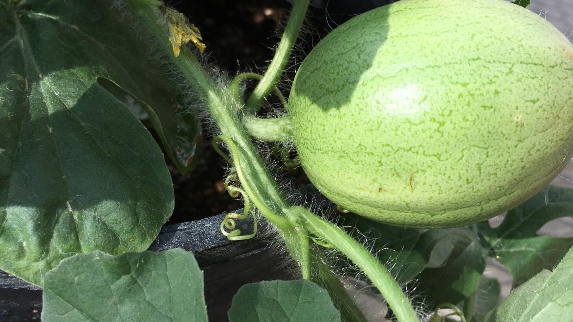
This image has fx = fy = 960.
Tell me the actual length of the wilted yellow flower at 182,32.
1.7 cm.
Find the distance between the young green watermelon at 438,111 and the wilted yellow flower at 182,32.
8.6 cm.
